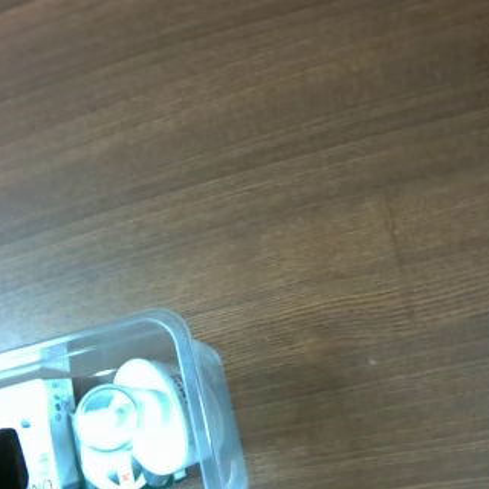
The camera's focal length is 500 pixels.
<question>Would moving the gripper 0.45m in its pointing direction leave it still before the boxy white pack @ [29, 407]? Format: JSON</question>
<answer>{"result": false}</answer>
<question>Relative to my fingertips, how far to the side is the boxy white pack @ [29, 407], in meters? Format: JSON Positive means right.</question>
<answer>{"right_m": -0.162}</answer>
